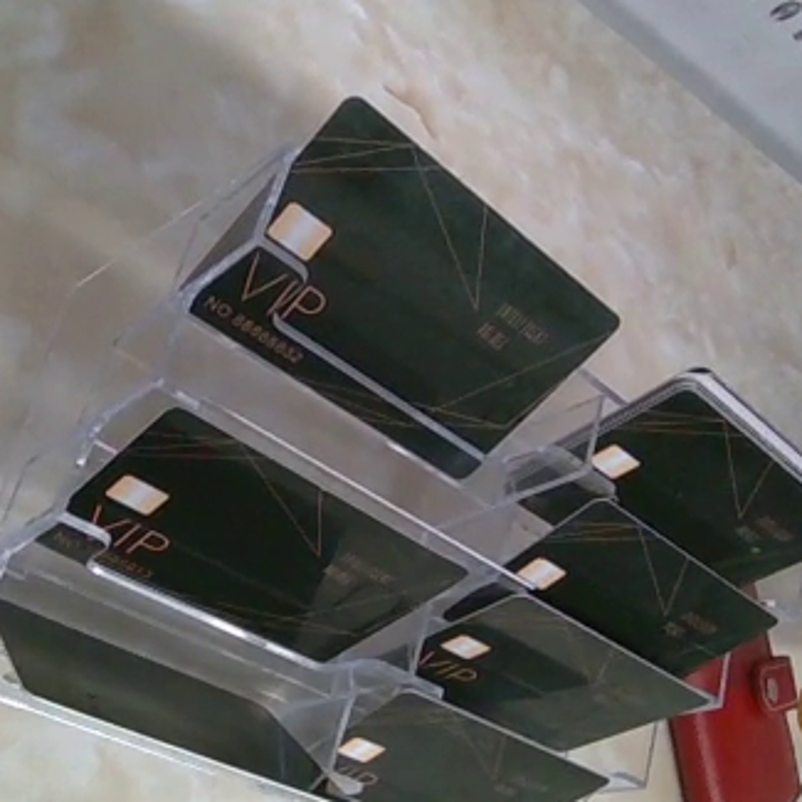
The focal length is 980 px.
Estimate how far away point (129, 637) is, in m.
0.228
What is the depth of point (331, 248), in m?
0.193
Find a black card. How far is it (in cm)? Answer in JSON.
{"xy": [435, 766], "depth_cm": 26.2}
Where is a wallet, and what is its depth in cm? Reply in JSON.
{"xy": [739, 766], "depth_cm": 38.1}
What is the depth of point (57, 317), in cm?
25.5
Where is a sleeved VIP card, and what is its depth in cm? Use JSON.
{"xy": [398, 272], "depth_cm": 19.9}
